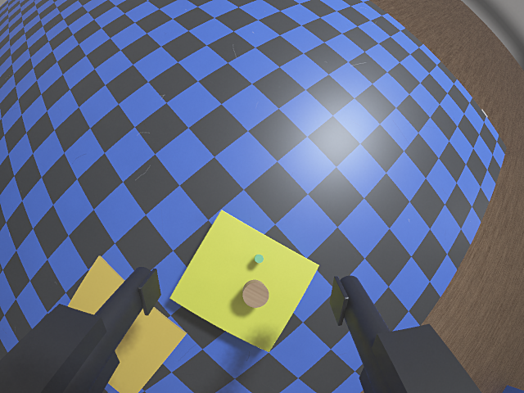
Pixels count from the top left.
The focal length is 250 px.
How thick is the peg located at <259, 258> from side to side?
Approx. 6 mm
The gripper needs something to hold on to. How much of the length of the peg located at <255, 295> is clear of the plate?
Approx. 17 mm
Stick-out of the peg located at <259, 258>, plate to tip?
Approx. 10 mm
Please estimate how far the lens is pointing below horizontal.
Approx. 76°
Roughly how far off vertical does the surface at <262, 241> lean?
Approx. 90°
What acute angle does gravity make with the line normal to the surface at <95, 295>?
Approx. 0°
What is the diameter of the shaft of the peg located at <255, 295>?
Approx. 18 mm
